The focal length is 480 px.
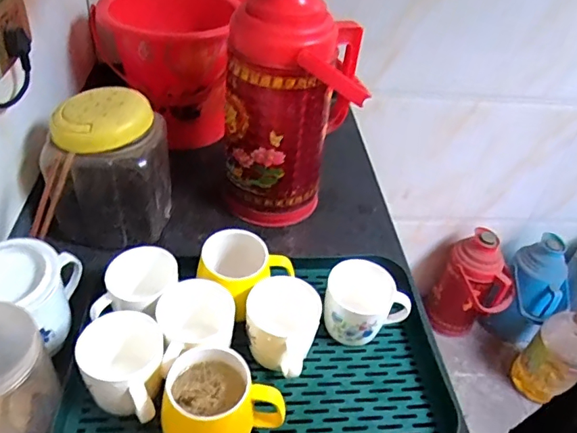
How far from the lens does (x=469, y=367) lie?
148.4 centimetres

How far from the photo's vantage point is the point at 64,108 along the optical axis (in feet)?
2.088

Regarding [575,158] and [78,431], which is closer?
[78,431]

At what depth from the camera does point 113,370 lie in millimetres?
561

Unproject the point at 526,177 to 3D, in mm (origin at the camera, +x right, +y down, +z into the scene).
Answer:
(681, -111, 1386)

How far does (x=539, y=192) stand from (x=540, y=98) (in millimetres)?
333

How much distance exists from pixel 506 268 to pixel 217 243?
1121 mm

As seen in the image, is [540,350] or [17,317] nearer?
[17,317]

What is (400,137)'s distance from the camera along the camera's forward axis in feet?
4.170

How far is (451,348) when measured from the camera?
1.532 metres

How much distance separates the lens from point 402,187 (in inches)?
54.92

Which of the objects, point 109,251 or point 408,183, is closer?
point 109,251

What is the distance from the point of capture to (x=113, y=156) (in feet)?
2.044

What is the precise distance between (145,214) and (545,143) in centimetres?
110.0

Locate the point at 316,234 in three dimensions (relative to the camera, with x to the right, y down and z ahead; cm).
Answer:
(4.5, 2.9, 78.7)

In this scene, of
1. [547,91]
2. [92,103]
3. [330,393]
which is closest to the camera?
[330,393]

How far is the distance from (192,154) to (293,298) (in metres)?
0.515

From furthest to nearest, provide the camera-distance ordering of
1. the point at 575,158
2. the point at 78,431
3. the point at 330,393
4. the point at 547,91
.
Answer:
the point at 575,158, the point at 547,91, the point at 330,393, the point at 78,431

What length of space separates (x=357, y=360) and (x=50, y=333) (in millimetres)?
360

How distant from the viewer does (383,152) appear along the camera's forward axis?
4.317 feet

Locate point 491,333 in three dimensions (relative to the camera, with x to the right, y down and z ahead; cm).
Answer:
(66.0, 38.2, 157.5)

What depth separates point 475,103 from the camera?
119.6 centimetres

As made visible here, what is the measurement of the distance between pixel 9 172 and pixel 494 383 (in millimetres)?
1385
